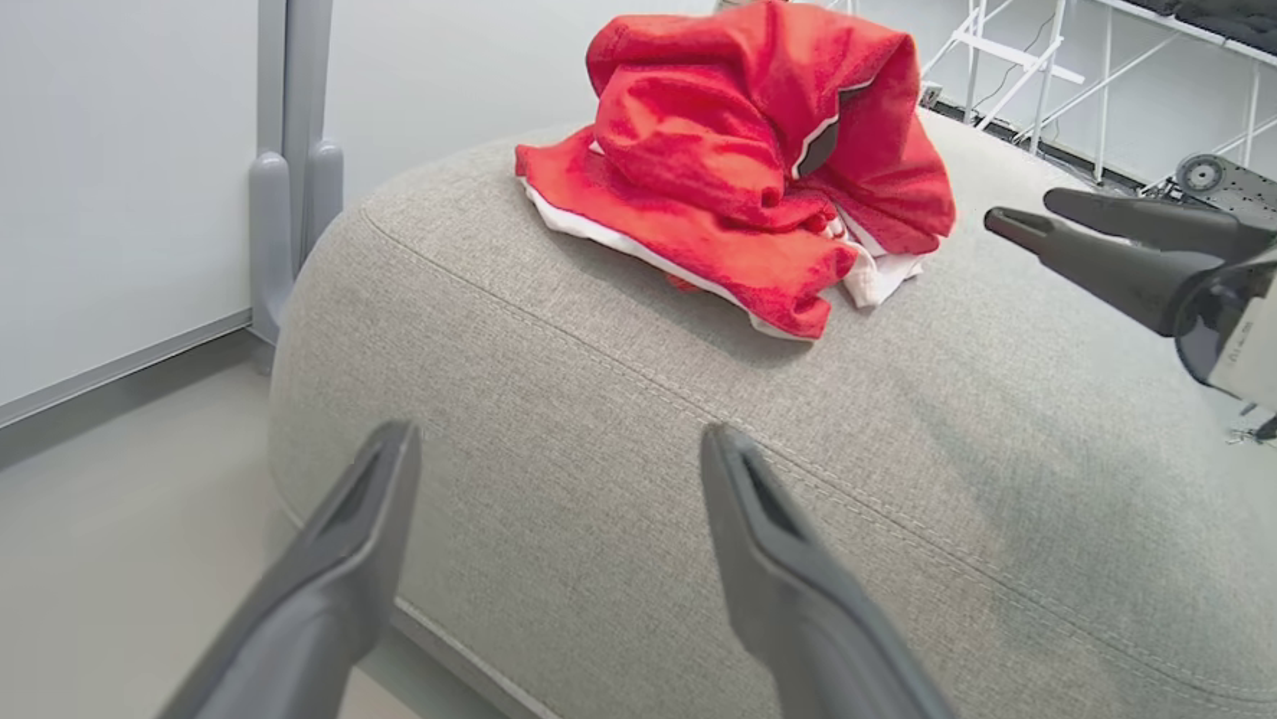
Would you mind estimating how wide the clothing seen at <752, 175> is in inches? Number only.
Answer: 6
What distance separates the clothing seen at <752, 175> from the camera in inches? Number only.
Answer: 13
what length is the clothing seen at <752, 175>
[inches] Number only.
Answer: 9
